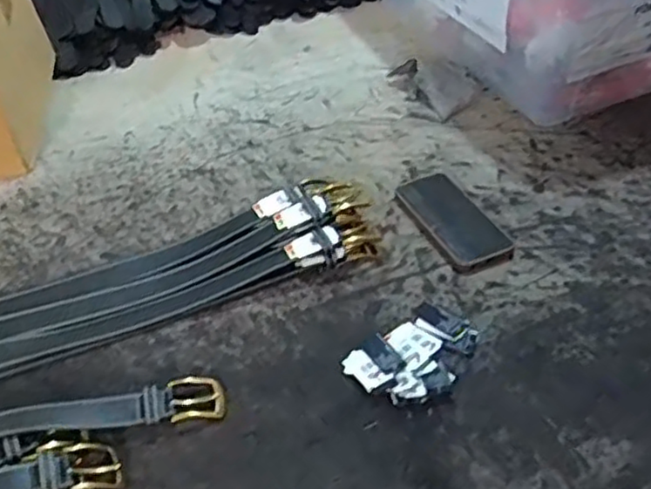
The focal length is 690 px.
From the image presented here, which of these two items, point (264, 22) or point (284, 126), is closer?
point (284, 126)

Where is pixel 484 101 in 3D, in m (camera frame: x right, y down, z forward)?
(0.245, -0.223, 1.070)

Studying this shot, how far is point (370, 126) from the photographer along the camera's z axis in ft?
3.47

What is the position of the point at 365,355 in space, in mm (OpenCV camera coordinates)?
(41, 114, 743)

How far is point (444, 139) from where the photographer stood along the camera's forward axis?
103.5cm

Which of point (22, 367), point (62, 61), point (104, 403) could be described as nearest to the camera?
point (104, 403)

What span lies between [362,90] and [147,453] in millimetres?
687

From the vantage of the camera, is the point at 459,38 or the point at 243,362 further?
the point at 459,38

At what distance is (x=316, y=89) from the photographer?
44.90 inches

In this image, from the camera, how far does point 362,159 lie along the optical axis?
0.99 meters

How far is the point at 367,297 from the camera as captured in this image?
0.81 metres

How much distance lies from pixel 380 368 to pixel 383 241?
0.609 feet

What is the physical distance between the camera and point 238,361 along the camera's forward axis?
0.74m

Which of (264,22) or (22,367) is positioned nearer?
(22,367)

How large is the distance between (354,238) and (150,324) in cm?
25.9

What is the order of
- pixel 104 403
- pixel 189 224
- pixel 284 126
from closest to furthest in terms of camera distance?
pixel 104 403, pixel 189 224, pixel 284 126

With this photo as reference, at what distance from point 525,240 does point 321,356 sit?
308 mm

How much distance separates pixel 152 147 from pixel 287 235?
334 millimetres

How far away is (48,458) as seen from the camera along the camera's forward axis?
62.5 cm

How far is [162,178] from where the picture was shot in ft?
3.24

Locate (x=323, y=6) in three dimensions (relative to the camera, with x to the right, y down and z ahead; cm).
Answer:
(-0.4, -46.8, 132.0)

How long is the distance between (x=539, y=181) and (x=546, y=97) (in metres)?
0.17

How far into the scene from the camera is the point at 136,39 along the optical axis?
4.081 ft
